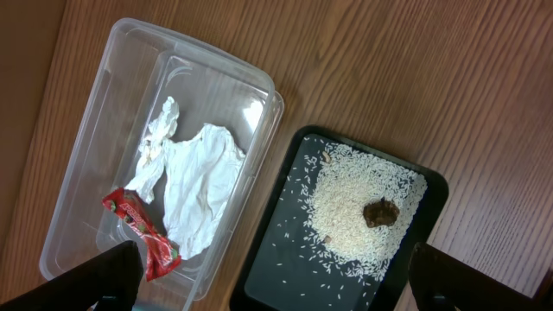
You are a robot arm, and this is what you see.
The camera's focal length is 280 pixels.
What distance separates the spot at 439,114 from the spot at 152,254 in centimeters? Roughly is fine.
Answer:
Around 42 cm
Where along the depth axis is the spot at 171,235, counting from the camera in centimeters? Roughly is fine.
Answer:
Around 40 cm
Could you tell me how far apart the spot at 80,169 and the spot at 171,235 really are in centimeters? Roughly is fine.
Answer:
Around 14 cm
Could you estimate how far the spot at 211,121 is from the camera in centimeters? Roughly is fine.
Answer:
Around 39 cm
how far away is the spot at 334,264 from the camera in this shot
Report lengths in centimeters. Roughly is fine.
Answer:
Around 38 cm
